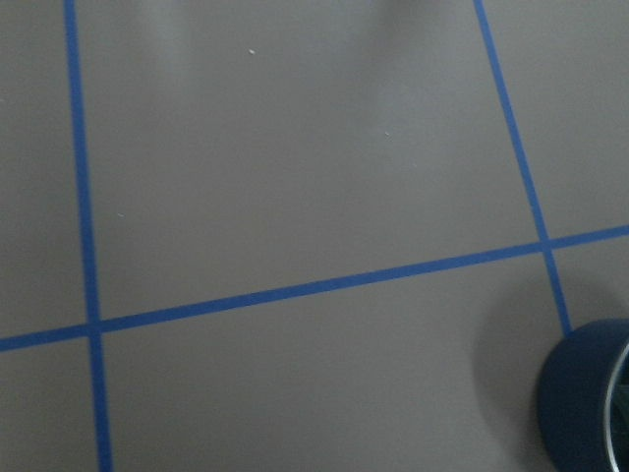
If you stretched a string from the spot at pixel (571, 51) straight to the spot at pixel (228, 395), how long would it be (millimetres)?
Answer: Just about 479 mm.
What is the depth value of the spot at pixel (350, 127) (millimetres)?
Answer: I'd say 419 mm.
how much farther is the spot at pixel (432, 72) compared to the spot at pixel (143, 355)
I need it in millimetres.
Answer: Depth difference is 87 mm.
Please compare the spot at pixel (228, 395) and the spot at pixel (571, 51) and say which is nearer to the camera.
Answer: Looks like the spot at pixel (228, 395).
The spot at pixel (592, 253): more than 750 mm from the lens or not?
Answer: No
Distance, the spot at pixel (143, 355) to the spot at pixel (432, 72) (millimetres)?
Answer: My estimate is 365 mm.
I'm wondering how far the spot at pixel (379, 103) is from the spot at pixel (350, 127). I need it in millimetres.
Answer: Estimated: 38 mm.
